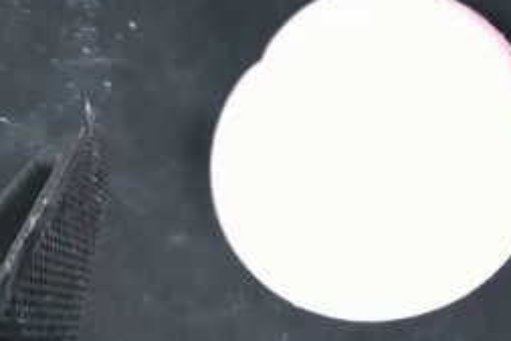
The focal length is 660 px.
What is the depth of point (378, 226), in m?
0.12
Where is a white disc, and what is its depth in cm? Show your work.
Position in the image: (378, 150)
Edges: (275, 291), (490, 25)
Span in the image = √((490 − 275)² + (291 − 25)²) = 342 px
True span ≈ 6.4 cm
Distance from the camera = focal length × true span / span in the image = 660 × 6.4 / 342 = 12.4 cm
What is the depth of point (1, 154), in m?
0.16
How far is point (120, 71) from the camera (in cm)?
15.0
